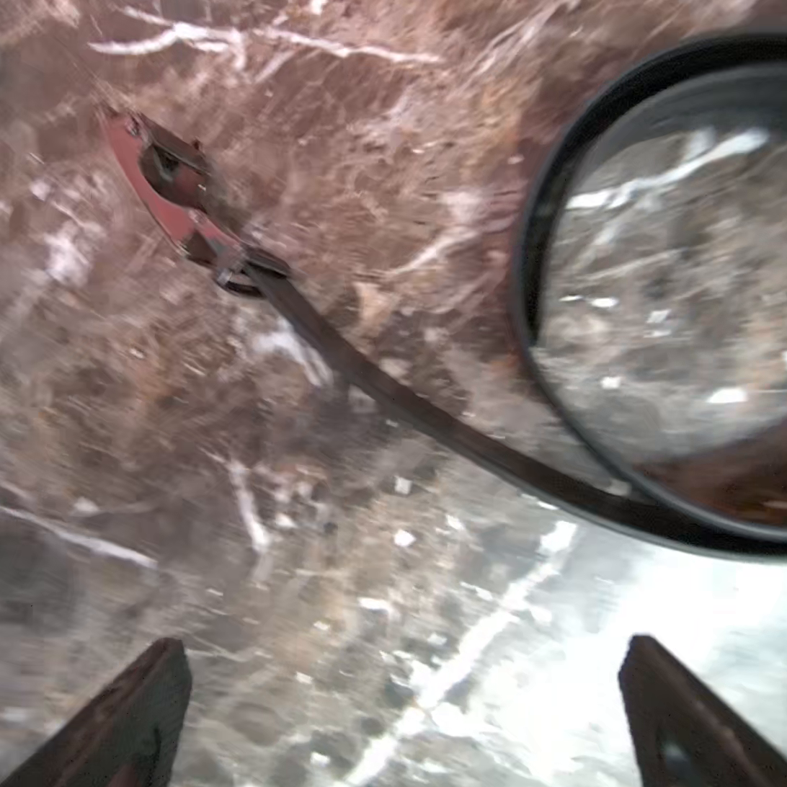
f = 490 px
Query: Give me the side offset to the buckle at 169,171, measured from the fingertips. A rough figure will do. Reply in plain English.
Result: The side offset from the fingertips to the buckle at 169,171 works out to 4 inches to the left.
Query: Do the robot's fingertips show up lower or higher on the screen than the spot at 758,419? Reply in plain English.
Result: The robot's fingertips are lower in the 2D image.
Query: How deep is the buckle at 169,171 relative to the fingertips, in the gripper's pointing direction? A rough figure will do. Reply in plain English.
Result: Along where the gripper points, the separation between its tips and the buckle at 169,171 is 7 inches.
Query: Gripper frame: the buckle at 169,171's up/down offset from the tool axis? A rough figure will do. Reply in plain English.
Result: Relative to where the jaws point in the wrist view, the buckle at 169,171 is 3 inches up.
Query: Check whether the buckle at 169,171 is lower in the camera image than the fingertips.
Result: No.
